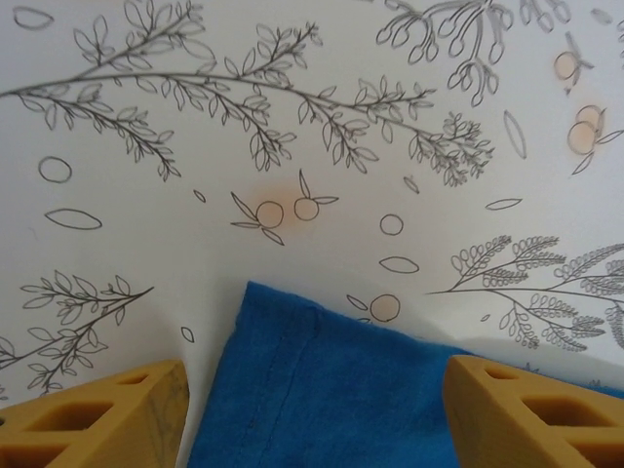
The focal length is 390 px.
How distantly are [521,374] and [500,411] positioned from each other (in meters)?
0.015

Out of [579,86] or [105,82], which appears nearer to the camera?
[105,82]

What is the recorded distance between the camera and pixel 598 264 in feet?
0.381

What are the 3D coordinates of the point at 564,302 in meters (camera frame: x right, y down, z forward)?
(0.078, 0.021, 0.116)

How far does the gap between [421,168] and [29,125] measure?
91 mm

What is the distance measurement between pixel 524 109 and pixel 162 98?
9.2cm

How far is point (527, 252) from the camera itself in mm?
110

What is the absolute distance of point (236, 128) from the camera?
0.291ft

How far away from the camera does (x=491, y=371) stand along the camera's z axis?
81 millimetres

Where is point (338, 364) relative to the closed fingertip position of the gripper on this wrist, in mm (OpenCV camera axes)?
(6, -1, 6)

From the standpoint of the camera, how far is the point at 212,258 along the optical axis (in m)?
0.093

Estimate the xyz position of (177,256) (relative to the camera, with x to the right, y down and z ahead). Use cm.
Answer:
(-3.1, 0.5, 9.1)

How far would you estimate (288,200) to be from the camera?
9.4 cm

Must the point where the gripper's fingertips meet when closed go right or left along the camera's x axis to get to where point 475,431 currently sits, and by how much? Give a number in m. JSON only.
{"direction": "right", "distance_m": 0.032}

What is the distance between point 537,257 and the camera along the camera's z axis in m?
0.111

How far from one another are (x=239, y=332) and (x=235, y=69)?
6.2 cm

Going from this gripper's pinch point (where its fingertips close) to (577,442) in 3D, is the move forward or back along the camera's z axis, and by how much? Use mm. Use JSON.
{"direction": "back", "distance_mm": 36}

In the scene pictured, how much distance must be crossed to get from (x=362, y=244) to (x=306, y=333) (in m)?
0.027

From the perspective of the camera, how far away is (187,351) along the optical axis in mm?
95

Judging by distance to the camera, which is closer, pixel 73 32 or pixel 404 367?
pixel 73 32

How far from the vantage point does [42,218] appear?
0.275 ft

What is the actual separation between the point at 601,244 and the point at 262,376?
107mm

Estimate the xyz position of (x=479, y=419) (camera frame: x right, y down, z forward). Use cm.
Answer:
(3.4, 3.7, 7.6)

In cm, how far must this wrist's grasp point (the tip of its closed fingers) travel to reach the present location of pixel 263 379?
1.4

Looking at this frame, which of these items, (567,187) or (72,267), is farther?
(567,187)
